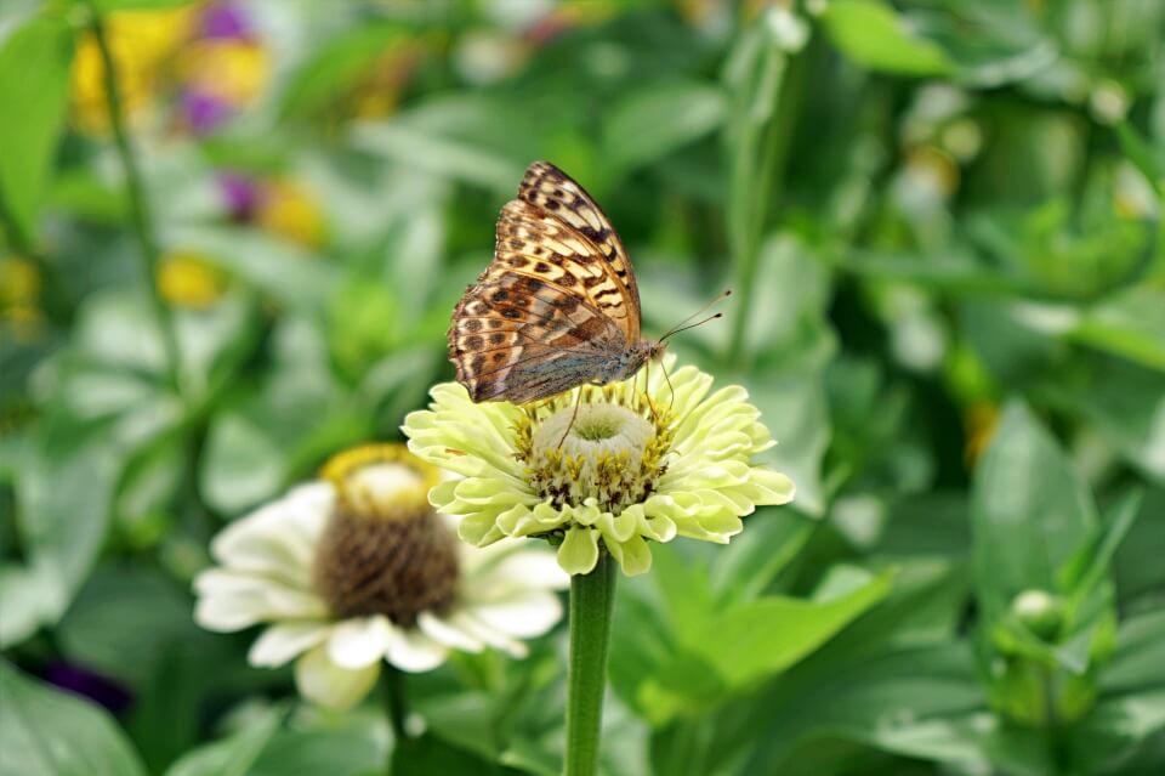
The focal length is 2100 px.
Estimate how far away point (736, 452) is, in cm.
30.7
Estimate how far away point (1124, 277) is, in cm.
44.8
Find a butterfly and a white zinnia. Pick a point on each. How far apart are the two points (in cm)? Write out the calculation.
Butterfly: at (550, 300), depth ≈ 32.8 cm
White zinnia: at (369, 639), depth ≈ 35.5 cm
Offset in the image plane ≈ 6.4 cm
Depth offset = 35.5 − 32.8 = 2.7 cm
Straight-line distance = √(offset in the image plane² + depth offset²) = √(6.4² + 2.7²) = 6.9 cm
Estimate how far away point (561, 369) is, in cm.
32.7
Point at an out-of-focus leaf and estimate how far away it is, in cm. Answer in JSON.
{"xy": [1024, 513], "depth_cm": 38.0}
